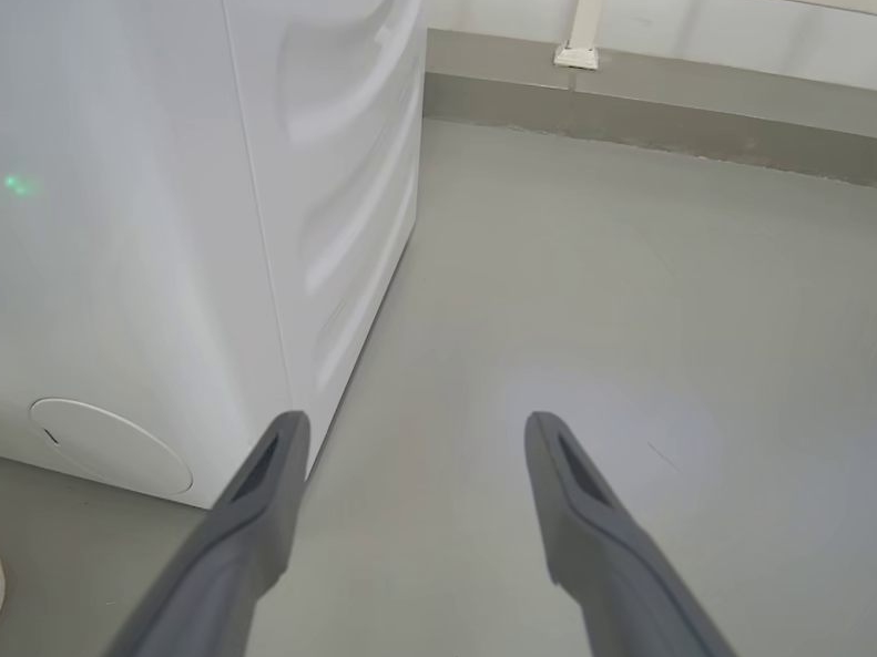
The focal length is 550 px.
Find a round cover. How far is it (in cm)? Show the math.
Pixel: (110, 448)
Opposite edges: (32, 404), (184, 491)
Size in the image = sqrt((184 - 32)^2 + (491 - 404)^2) = 175 px
Real size: about 10.6 cm
Distance = focal length * real size / size in the image = 550 * 10.6 / 175 = 33.3 cm
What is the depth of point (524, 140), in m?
0.857
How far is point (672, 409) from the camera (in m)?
0.485
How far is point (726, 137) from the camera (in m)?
0.825
